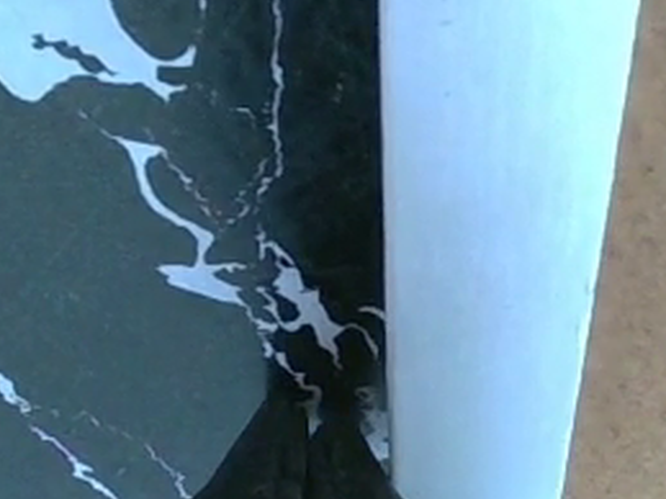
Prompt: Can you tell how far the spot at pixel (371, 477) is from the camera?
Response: Roughly 110 mm from the viewpoint.

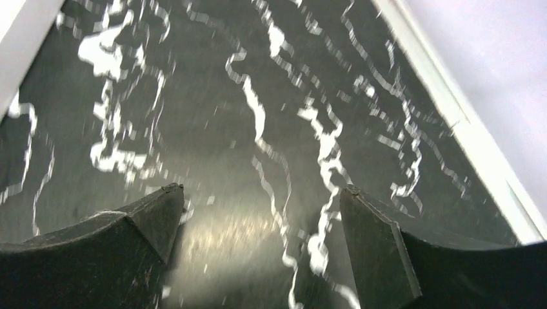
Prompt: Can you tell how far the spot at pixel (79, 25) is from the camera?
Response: Roughly 195 mm from the viewpoint.

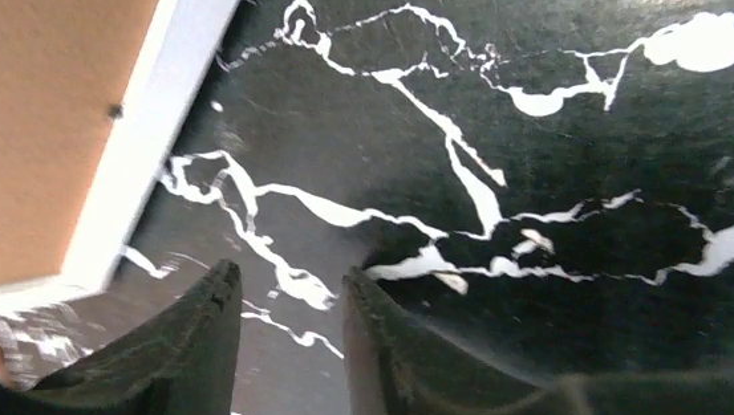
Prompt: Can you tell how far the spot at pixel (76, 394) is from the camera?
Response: Roughly 61 mm from the viewpoint.

